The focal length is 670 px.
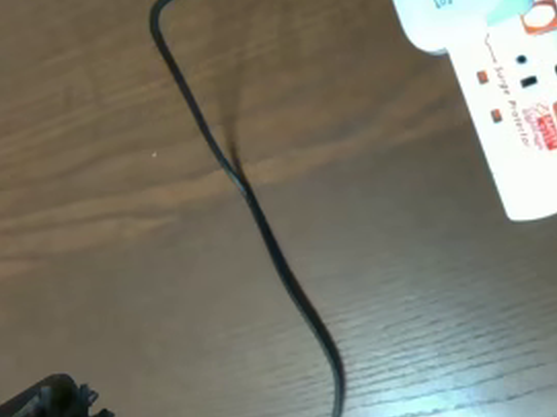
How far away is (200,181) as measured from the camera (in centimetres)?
44.0

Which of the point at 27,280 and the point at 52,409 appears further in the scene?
the point at 27,280

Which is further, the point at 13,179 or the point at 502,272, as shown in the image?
the point at 13,179

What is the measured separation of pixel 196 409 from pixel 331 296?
0.122 metres

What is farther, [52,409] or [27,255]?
[27,255]

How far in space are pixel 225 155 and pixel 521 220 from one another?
0.613ft

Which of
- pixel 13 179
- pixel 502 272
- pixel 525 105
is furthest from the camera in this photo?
pixel 13 179

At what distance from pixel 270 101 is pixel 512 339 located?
8.07 inches

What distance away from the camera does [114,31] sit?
0.449 meters

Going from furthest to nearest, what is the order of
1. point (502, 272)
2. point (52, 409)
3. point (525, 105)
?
point (502, 272), point (525, 105), point (52, 409)

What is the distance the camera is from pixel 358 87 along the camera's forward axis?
15.58 inches

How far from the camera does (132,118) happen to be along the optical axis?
1.481 feet

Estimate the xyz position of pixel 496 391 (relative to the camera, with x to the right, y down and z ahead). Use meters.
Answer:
(0.129, 0.109, 0.388)

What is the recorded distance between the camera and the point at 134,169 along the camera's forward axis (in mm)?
455

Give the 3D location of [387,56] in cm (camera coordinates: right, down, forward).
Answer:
(6.5, -9.0, 38.7)

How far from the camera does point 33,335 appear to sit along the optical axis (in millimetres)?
497

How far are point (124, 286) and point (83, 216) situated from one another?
0.054 metres

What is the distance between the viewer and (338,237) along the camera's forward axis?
1.350 feet

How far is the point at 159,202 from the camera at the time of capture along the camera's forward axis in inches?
17.79

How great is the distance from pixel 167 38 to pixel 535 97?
0.234m

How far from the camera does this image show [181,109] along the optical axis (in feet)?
1.439

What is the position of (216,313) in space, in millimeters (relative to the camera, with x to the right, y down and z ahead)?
(-37, 66, 447)

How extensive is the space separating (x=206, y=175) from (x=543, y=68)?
21.8 centimetres
